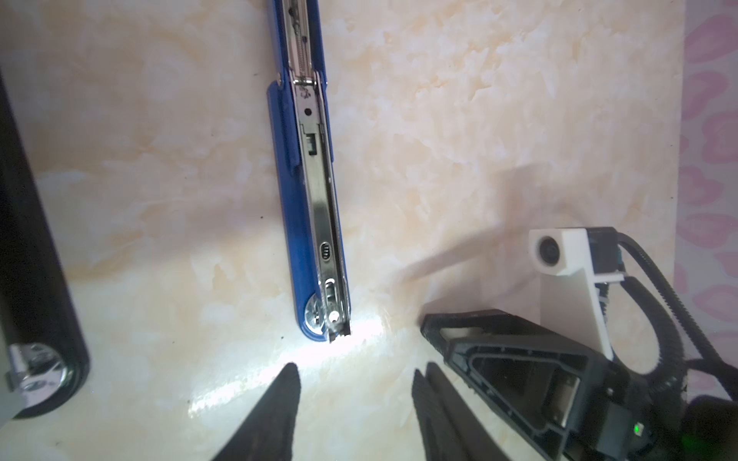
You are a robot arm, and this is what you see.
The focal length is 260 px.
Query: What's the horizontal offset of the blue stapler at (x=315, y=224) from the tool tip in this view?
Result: 2.3 centimetres to the left
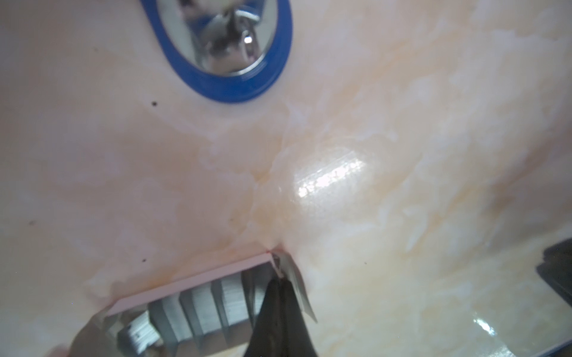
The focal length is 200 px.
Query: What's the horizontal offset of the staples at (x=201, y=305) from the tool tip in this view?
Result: 3.3 centimetres to the left
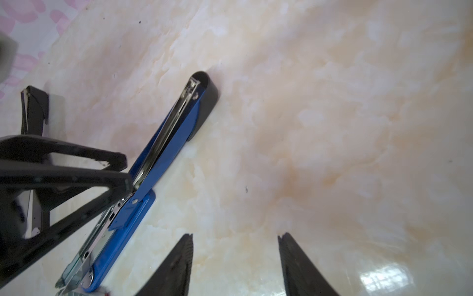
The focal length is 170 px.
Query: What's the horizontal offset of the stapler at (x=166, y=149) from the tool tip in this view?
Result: 6.7 centimetres to the left
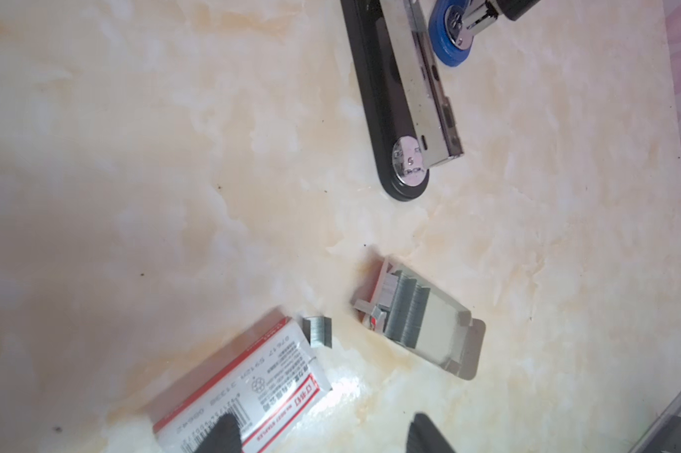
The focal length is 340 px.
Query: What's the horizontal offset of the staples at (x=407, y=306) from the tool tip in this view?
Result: 5.2 centimetres to the right
